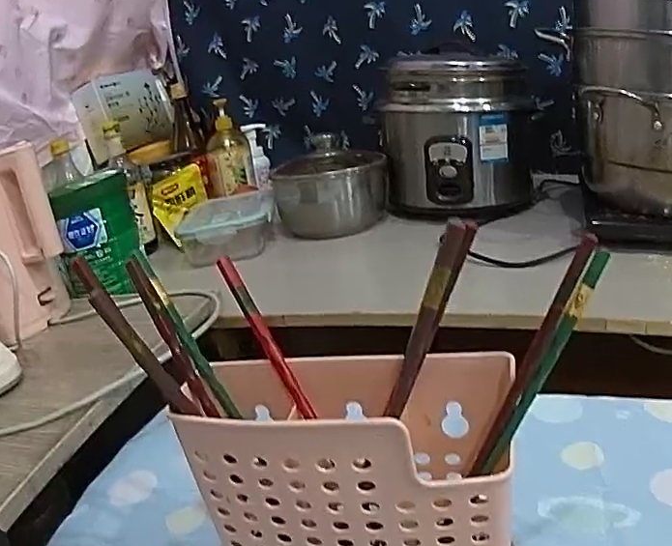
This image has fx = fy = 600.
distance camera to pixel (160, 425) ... 581 millimetres
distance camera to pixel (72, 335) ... 689 millimetres
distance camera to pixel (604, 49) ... 702 millimetres
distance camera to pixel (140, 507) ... 459 millimetres
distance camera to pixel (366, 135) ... 1235 millimetres
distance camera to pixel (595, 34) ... 708 millimetres
